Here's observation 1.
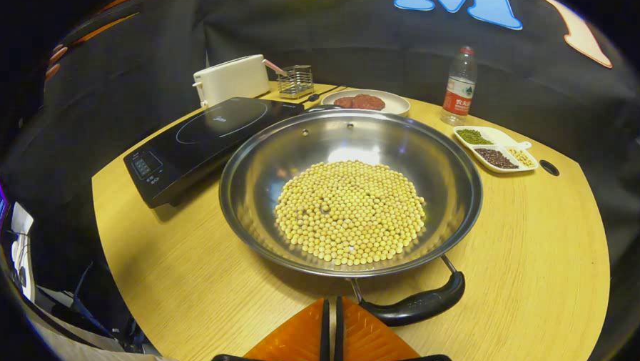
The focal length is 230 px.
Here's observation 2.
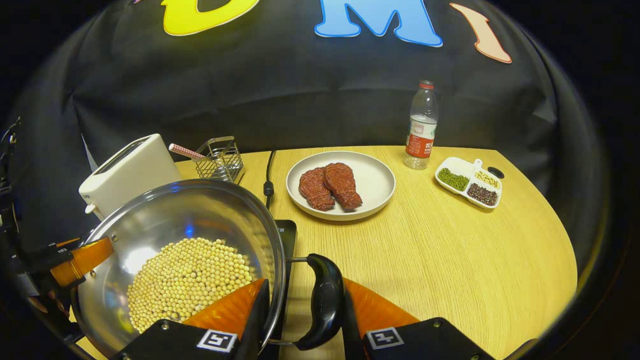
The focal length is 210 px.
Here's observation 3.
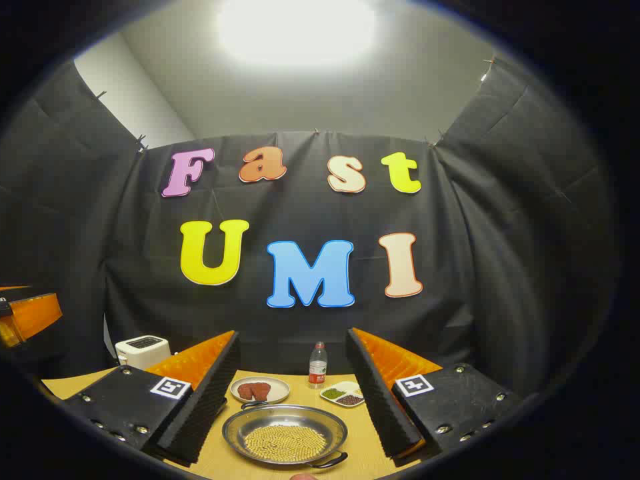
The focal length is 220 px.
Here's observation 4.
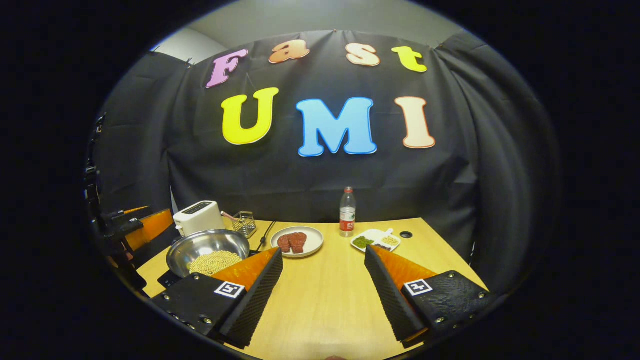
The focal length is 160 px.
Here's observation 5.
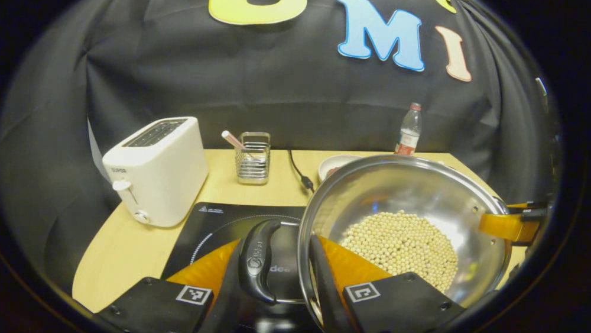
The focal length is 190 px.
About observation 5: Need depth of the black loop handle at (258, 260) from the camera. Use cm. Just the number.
10.6
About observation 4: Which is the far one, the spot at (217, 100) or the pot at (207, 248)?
spot at (217, 100)
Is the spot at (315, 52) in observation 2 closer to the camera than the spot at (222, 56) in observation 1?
yes
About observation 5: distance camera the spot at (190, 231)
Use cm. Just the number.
24.7
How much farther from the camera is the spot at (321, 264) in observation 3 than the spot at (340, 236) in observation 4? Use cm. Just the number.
24.2
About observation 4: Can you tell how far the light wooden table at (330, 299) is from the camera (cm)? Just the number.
30.6
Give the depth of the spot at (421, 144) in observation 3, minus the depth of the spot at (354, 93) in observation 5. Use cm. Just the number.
56.9
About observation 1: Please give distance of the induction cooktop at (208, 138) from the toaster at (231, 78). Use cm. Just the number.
32.2
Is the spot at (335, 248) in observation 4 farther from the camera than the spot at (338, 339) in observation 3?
no
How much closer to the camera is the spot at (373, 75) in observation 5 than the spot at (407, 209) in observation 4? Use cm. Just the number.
16.8
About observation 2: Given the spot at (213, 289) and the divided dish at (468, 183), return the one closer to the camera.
spot at (213, 289)
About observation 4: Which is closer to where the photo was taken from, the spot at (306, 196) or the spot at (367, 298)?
spot at (367, 298)
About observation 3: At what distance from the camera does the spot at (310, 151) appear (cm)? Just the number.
105.7
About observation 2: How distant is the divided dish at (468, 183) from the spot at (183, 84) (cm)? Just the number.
75.6
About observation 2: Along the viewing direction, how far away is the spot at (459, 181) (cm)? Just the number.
37.7
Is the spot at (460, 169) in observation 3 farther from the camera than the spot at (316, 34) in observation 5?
yes
